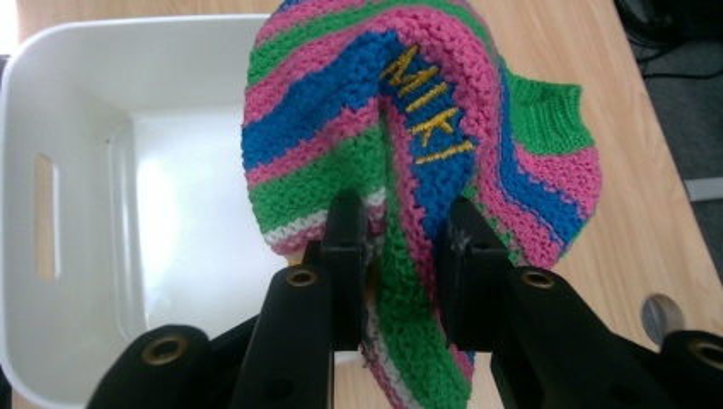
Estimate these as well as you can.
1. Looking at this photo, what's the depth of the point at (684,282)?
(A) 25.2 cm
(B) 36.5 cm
B
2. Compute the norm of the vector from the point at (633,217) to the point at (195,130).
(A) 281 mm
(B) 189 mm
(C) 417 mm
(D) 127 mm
C
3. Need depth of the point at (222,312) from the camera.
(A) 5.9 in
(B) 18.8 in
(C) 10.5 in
C
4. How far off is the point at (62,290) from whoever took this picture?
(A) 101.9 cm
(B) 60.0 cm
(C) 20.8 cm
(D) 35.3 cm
C
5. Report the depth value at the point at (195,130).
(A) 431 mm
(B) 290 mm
B
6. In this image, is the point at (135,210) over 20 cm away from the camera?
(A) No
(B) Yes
B
